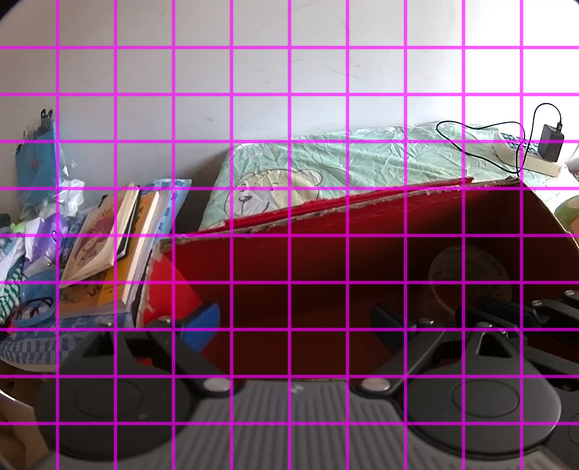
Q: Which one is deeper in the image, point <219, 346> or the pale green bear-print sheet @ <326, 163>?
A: The pale green bear-print sheet @ <326, 163>, it's more distant.
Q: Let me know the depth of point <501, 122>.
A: Roughly 49.8 cm.
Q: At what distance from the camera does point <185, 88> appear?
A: 44.9 cm, roughly.
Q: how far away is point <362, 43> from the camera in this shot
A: The depth is 40.5 cm.
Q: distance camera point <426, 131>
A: Point <426, 131> sits about 50.2 cm away.
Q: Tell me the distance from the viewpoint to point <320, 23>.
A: Depth: 37.8 cm.
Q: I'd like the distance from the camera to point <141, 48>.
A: 36.8 cm.
